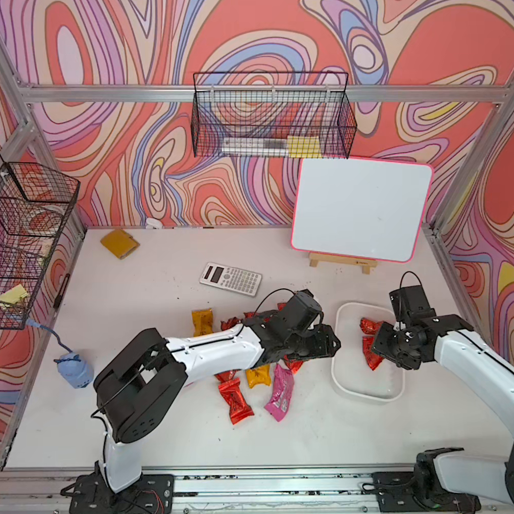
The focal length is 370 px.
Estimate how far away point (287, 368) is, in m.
0.914
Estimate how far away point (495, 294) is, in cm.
99.1
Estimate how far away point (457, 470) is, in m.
0.596
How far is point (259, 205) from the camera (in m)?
1.213
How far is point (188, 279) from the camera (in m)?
1.089
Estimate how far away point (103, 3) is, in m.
0.788
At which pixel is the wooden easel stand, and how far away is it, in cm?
(366, 264), 106.6 cm
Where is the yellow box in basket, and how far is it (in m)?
(299, 146), 0.836 m
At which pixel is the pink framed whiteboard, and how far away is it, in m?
(350, 206), 1.032 m
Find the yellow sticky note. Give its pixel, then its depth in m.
(17, 292), 0.734 m
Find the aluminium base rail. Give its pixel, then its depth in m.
(296, 510), 0.741 m
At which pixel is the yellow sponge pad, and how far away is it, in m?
(118, 241), 1.181 m
